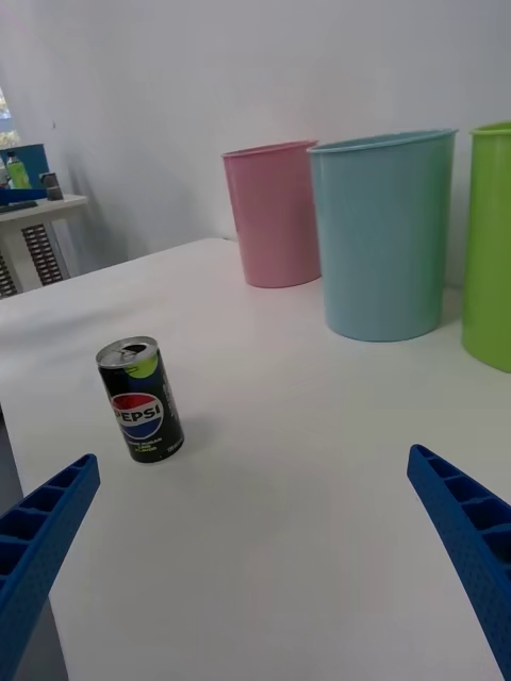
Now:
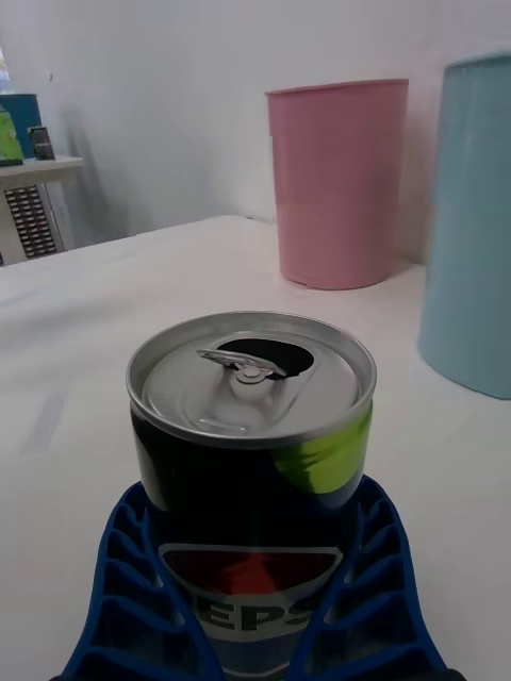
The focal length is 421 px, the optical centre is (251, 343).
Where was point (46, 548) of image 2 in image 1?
[97, 427]
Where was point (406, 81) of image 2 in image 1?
[312, 144]
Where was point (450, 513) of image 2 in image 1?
[312, 394]
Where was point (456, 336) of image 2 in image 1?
[334, 307]
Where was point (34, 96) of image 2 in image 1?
[41, 145]
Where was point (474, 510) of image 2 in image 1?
[325, 392]
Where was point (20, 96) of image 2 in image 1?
[30, 146]
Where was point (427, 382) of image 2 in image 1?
[322, 337]
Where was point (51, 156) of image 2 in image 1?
[60, 197]
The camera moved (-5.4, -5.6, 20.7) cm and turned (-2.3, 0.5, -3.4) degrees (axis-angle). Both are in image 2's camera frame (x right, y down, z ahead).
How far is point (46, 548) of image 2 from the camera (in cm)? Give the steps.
Match in image 1: (97, 427)
Lens distortion: small
Corrected for the turn = (97, 427) rotated by (2.3, -0.5, 3.4) degrees = (90, 400)
Disparity in y = 400 - 548 = -148 px
Pixels from centre = 400 - 343 = 57 px
Depth = (focal length * move down - pixels from centre * move ahead) / disparity = (421 * (-5.6) - 57 * 20.7) / (-148) = (-2357.6 - 1179.9) / (-148) = -3537.5 / (-148) = 23.9 cm
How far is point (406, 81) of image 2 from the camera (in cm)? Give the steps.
Match in image 1: (312, 144)
Lens distortion: too large to triangulate
Estimated depth: about 44.0 cm
